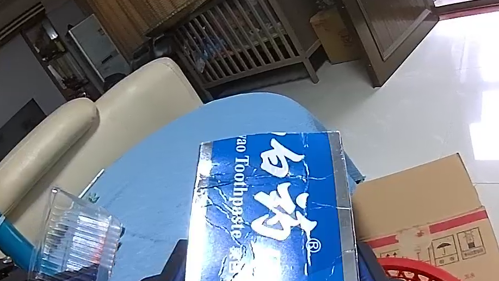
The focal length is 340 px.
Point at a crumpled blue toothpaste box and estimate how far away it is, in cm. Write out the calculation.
Pixel: (272, 243)
Edge pixels: (186, 257), (356, 251)
Span in pixels = sqrt((356 - 186)^2 + (257 - 251)^2) = 170 px
Real span: about 5.6 cm
Distance = focal length * real span / span in pixels = 340 * 5.6 / 170 = 11.2 cm
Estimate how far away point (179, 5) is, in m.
3.242
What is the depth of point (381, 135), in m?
1.436
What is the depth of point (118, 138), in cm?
104.6
